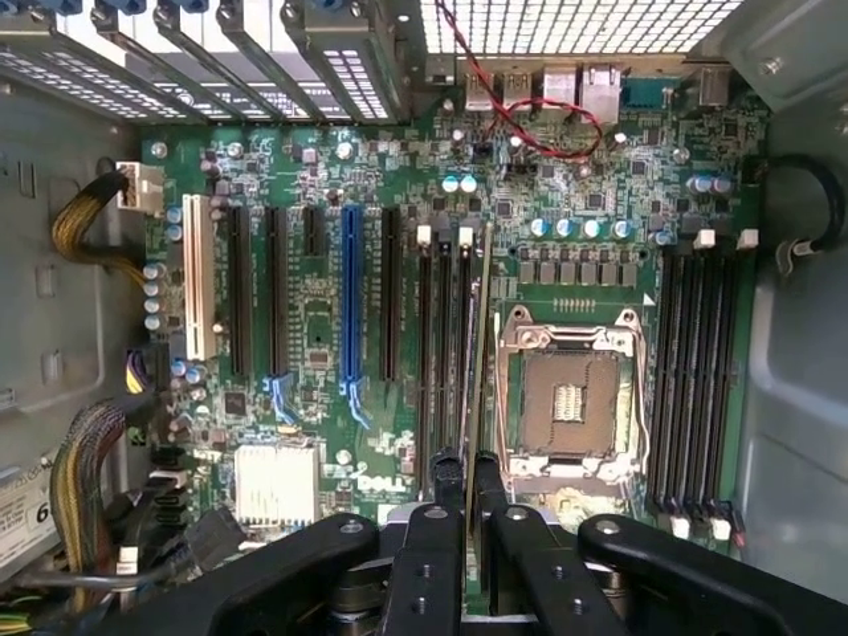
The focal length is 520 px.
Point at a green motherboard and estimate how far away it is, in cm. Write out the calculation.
Pixel: (380, 224)
Opposite edges: (151, 332), (662, 312)
Apparent span = sqrt((662 - 151)^2 + (332 - 312)^2) = 511 px
Real span ≈ 27.6 cm
Distance = focal length * real span / apparent span = 520 * 27.6 / 511 = 28.1 cm
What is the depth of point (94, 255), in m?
0.24
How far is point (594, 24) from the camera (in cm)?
19.5
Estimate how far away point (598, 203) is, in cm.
26.5
